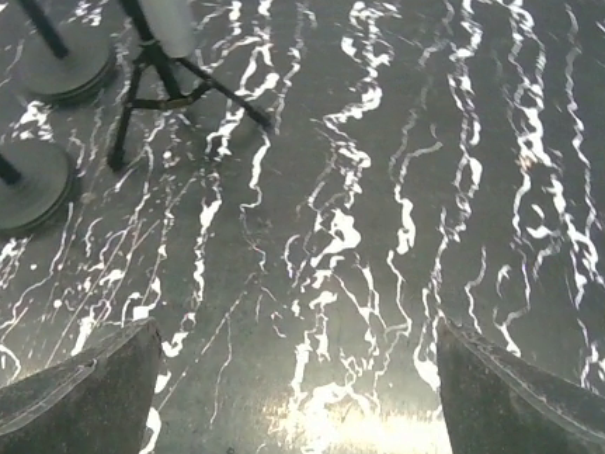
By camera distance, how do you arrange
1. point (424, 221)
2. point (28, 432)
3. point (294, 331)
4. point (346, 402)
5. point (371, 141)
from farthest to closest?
point (371, 141), point (424, 221), point (294, 331), point (346, 402), point (28, 432)

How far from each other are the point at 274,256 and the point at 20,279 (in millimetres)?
236

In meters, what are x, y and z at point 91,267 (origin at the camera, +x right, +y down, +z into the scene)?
(-0.190, 0.037, 0.495)

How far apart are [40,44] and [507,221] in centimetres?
53.4

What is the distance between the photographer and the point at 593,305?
42.1cm

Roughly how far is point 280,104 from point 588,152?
289 mm

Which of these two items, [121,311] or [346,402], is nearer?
[346,402]

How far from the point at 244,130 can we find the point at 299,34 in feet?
0.44

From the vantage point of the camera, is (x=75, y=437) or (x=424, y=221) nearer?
(x=75, y=437)

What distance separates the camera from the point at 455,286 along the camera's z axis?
1.454ft

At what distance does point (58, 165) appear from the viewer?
53.7cm

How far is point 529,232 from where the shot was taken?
457 mm

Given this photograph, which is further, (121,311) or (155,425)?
(121,311)

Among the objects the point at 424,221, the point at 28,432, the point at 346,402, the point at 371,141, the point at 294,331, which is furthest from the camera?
the point at 371,141

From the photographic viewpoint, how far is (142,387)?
0.13 meters

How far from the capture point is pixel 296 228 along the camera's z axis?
0.49 meters

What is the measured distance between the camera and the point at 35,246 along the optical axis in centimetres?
51.4

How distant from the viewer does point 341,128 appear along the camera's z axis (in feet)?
1.75

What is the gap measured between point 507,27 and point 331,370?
1.285 feet

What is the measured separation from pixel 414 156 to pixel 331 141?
0.260ft

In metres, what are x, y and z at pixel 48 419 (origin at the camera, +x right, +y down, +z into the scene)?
(-0.039, 0.030, 0.083)

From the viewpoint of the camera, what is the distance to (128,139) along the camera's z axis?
56.1 cm

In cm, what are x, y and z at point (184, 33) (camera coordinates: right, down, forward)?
(-8.6, -14.1, 40.8)
